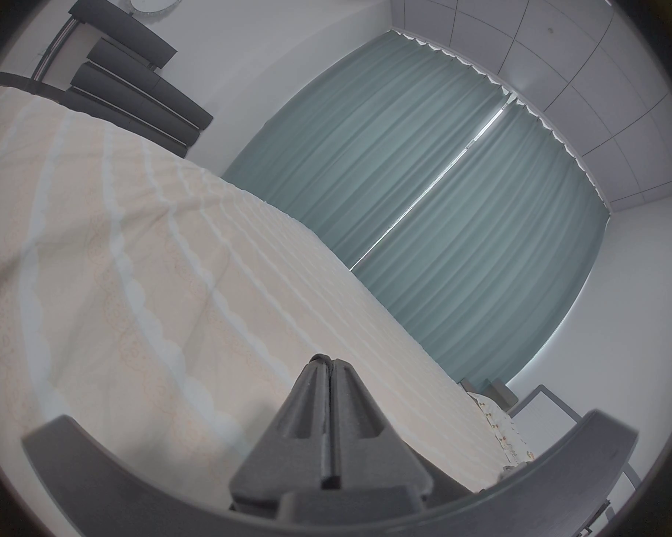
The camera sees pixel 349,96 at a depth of 54.6 in.
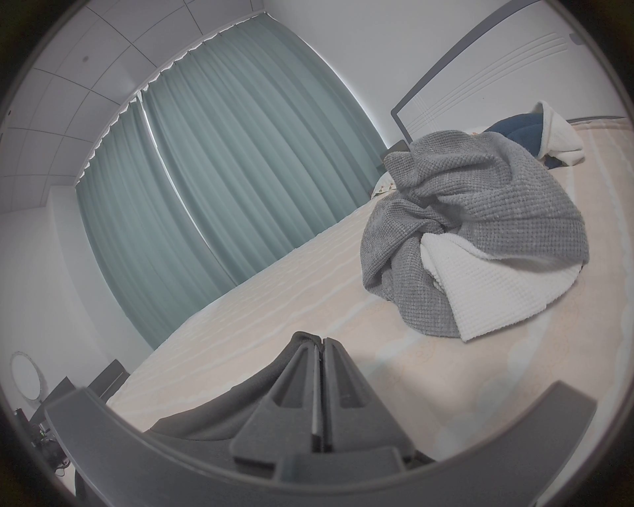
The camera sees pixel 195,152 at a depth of 43.5 in.
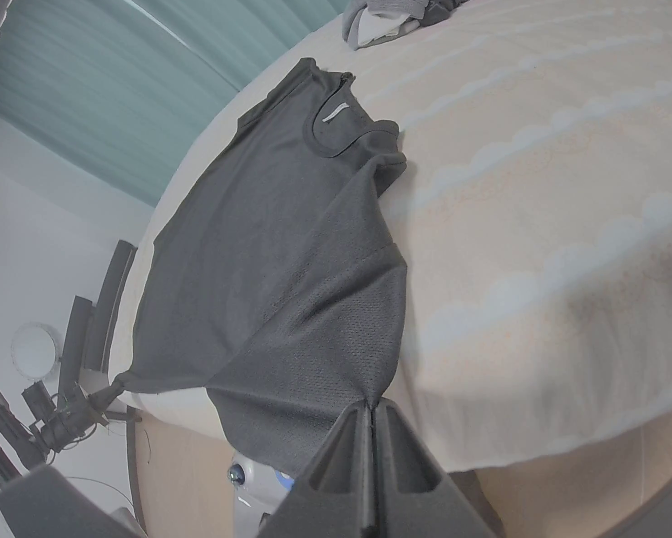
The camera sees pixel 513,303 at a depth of 3.2 in.
